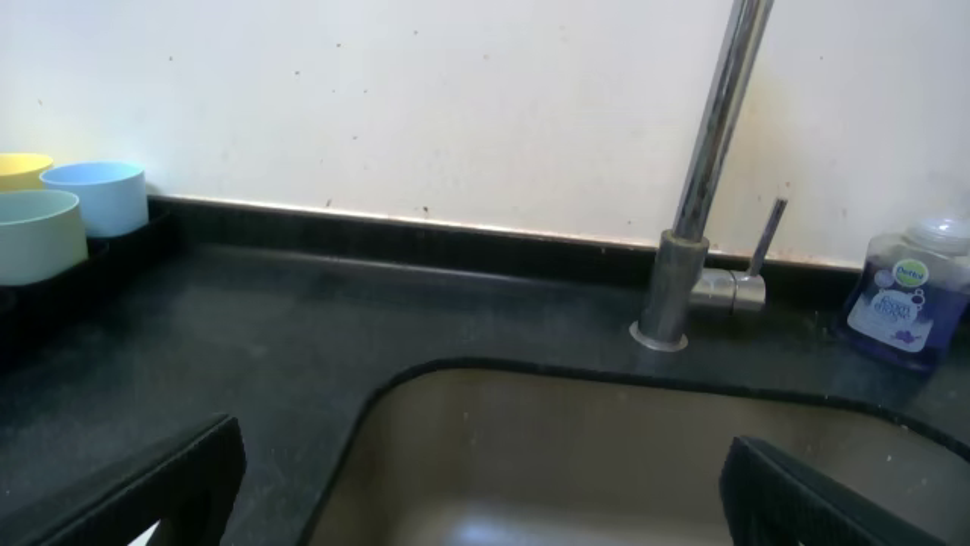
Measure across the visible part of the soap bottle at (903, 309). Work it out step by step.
Actual size ≈ 11.6 cm
Edge pixels: (884, 360), (940, 219)
Size in pixels = √((940 − 884)² + (360 − 219)²) = 152 px
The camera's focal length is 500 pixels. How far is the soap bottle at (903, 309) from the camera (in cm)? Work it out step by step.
Depth = focal length × actual size ÷ size in pixels = 500 × 11.6 ÷ 152 = 38.2 cm
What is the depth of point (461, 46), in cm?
41.9
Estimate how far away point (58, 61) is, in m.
0.460
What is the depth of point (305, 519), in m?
0.250
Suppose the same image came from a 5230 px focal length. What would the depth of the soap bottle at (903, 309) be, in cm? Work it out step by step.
Depth = focal length × actual size ÷ size in pixels = 5230 × 11.6 ÷ 152 = 399.1 cm
